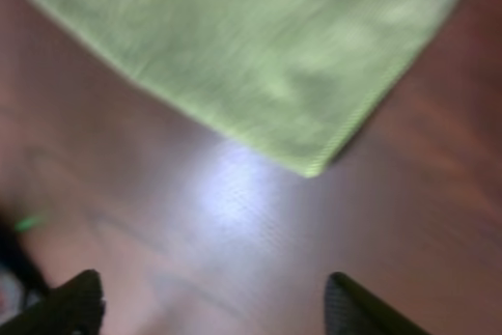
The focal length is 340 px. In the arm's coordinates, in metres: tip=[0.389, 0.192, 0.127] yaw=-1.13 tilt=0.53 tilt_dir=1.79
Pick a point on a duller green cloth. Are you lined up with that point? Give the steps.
Duller green cloth: at (277, 62)
Going straight down, the gripper lands at: (322, 172)
Gap right in the image ≈ -0.031 m
Gap up in the image ≈ 0.064 m
Image right, in the arm's axes = (cos(yaw), sin(yaw)) = (cos(-1.13), sin(-1.13)) = (0.427, -0.904)
Image up, in the arm's axes = (-sin(yaw), cos(yaw)) = (0.904, 0.427)
Move = gap right × image right + gap up × image up = -0.031 × (0.427, -0.904) + 0.064 × (0.904, 0.427) = (0.045, 0.055) m
Target = tip + move = (0.389, 0.192) + (0.045, 0.055) = (0.434, 0.247) m
Distance to move = √(0.045² + 0.055²) = 0.071 m
Lined up (within 0.02 m)? 0.071 ≥ 0.02, so no
